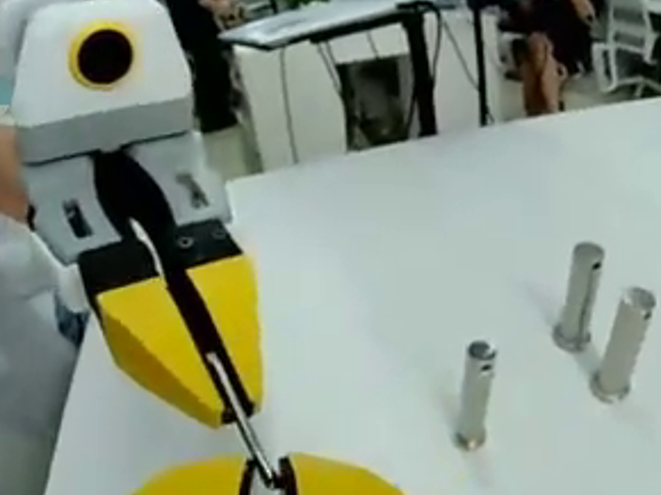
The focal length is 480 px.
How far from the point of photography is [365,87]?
2350mm

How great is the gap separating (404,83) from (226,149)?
4.582 ft

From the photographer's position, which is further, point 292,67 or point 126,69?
point 292,67

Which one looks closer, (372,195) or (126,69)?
(126,69)

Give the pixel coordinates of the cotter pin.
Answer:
[247, 434]

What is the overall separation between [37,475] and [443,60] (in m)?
2.095

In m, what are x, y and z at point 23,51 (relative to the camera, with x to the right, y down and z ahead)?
(-0.113, -0.076, 0.145)

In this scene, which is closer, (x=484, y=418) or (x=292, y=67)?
(x=484, y=418)

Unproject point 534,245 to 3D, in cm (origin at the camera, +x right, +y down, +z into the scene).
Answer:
(17.3, -0.2, 38.2)

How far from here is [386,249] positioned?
40.8 centimetres

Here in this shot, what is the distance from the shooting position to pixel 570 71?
6.776 ft

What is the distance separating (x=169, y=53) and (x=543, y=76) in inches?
86.24

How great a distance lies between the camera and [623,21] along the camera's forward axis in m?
2.858

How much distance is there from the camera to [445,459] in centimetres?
22.6

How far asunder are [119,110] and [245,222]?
31.4 cm

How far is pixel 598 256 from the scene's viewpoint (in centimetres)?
24.6

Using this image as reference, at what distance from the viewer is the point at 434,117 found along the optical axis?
0.890 meters

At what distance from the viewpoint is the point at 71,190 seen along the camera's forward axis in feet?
0.535
